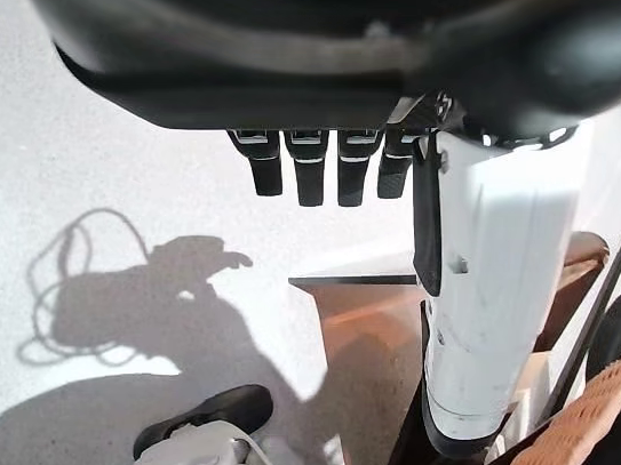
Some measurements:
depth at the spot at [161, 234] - 0.535 metres.
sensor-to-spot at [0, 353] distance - 0.443 metres.
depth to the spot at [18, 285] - 0.462 metres.
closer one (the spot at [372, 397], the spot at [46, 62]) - The spot at [46, 62].
